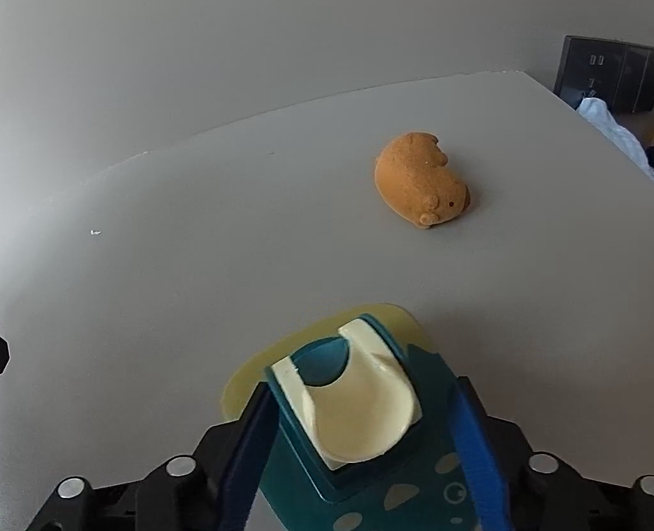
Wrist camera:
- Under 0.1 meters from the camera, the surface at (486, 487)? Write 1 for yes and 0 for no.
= 1
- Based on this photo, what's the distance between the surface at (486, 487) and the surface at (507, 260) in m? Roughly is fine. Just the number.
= 0.11
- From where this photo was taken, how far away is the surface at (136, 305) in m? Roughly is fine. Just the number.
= 0.17
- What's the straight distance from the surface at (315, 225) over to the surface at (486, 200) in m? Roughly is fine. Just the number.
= 0.09
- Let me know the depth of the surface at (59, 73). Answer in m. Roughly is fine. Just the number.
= 0.19
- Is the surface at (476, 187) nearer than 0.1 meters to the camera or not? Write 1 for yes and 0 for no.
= 0
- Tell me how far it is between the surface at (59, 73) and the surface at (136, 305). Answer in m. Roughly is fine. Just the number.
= 0.17
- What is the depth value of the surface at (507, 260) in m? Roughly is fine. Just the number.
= 0.16
